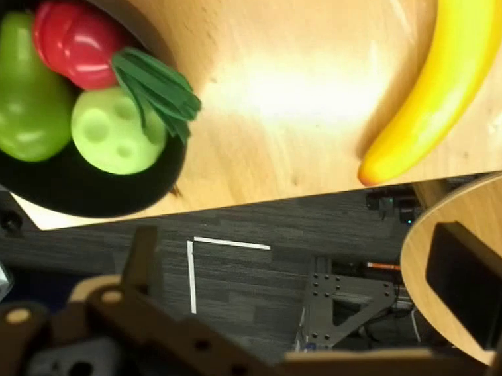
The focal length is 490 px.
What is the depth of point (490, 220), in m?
0.509
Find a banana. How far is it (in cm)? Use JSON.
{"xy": [424, 118], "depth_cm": 30.3}
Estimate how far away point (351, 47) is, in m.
0.307
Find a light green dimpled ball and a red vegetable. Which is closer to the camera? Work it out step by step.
Light green dimpled ball: pixel (122, 151), depth ≈ 31.3 cm
Red vegetable: pixel (80, 38), depth ≈ 27.6 cm
Depths: 27.6 < 31.3
Answer: red vegetable
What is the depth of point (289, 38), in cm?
31.0
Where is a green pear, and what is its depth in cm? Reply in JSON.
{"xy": [27, 97], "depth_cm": 31.1}
